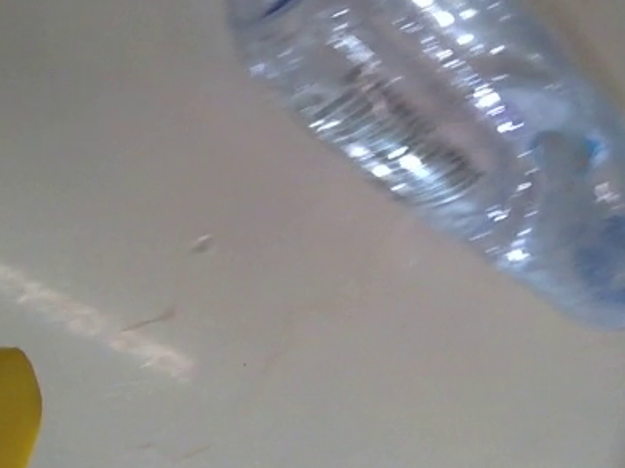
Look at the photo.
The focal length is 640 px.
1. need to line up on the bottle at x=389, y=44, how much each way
Jog 0.3 in to the right and 1.5 in up.
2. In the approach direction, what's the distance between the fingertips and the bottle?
The bottle is 1.8 in ahead.
